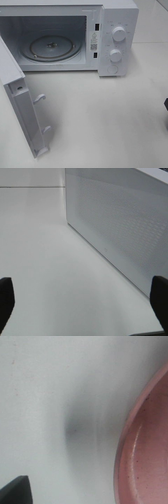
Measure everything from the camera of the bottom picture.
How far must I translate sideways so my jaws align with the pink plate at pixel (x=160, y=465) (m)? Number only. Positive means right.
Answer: 0.045
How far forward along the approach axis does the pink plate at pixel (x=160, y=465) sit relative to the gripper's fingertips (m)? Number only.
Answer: 0.048
